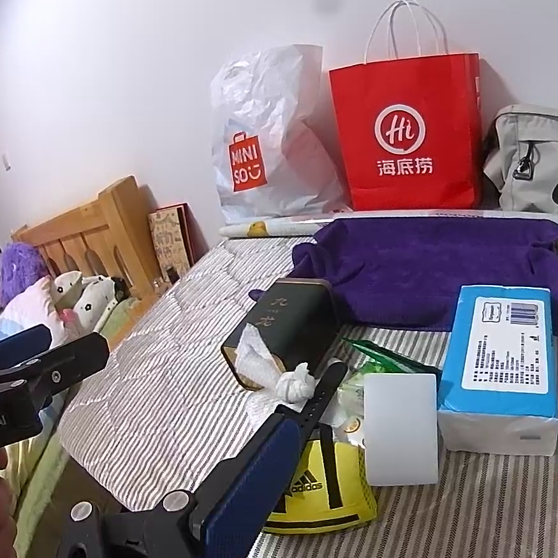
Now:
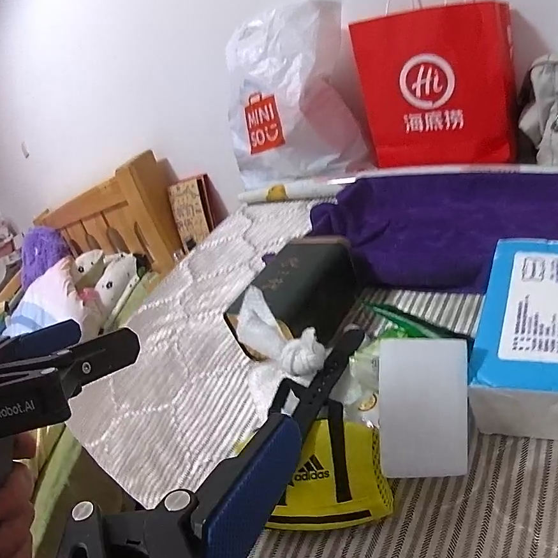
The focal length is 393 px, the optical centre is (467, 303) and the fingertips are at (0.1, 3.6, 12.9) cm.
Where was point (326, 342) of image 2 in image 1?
[315, 373]
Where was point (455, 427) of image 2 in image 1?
[428, 445]
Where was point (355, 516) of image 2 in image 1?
[345, 520]
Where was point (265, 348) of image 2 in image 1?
[262, 379]
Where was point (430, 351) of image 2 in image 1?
[406, 382]
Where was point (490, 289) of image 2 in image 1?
[454, 329]
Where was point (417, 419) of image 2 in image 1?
[396, 438]
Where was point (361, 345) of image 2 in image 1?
[345, 377]
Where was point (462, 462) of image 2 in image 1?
[433, 474]
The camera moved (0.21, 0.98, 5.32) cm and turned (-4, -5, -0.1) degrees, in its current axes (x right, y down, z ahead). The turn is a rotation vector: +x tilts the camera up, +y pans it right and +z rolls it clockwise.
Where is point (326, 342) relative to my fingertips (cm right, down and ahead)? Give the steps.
Same point in image 1: (315, 373)
Lens distortion: too large to triangulate
Depth by eye: about 33.6 cm
Right of the camera: about -12.6 cm
Down from the camera: about 3.5 cm
From the fingertips = (right, down, depth) - fingertips = (-12.6, 3.5, 33.6) - (0.1, 3.6, 12.9) = (-12.7, -0.1, 20.7) cm
If I closed now, would that point be between the fingertips? no
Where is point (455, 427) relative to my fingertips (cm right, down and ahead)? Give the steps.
Same point in image 1: (428, 445)
Lens distortion: too large to triangulate
Depth by eye: about 21.7 cm
Right of the camera: about -0.7 cm
Down from the camera: about 7.1 cm
From the fingertips = (right, down, depth) - fingertips = (-0.7, 7.1, 21.7) - (0.1, 3.6, 12.9) = (-0.8, 3.5, 8.8) cm
If I closed now, would that point be between the fingertips? no
